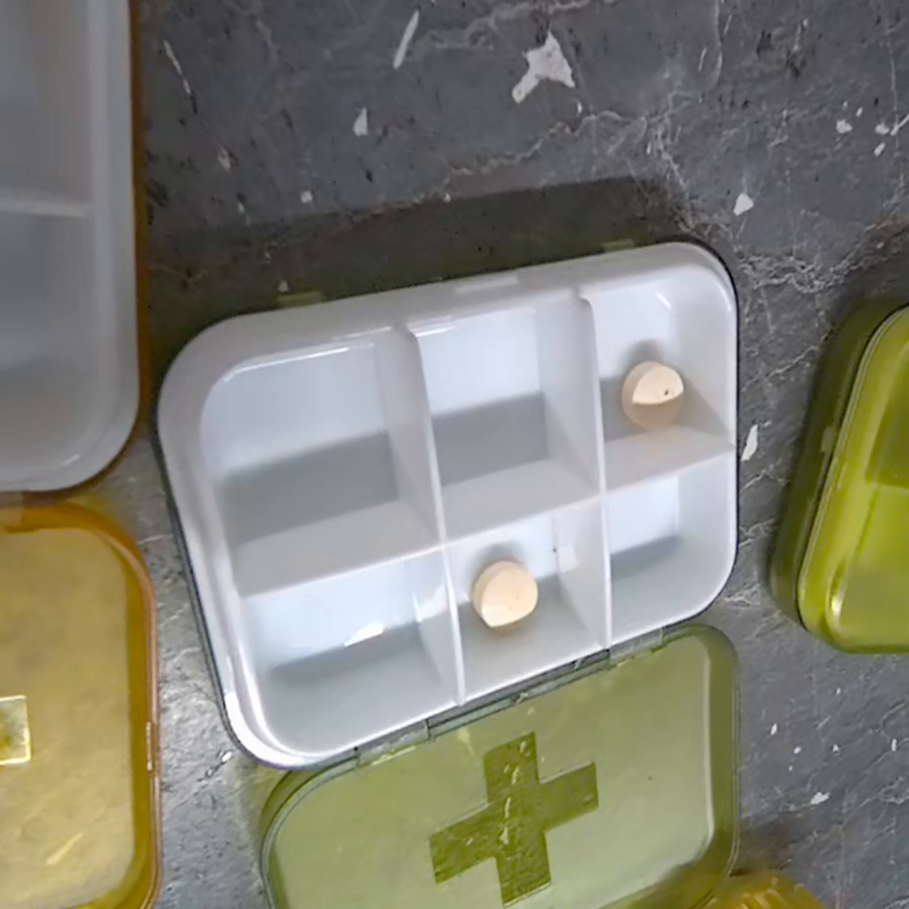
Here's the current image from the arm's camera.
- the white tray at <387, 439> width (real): 8.9 cm.
